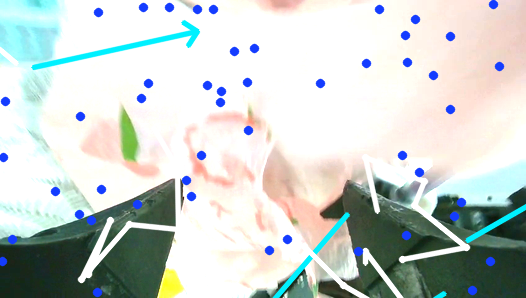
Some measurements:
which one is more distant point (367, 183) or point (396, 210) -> point (367, 183)
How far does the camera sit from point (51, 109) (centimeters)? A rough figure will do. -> 27
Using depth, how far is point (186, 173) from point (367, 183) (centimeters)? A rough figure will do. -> 19
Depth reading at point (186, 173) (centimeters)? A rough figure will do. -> 29
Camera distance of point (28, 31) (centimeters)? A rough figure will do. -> 22
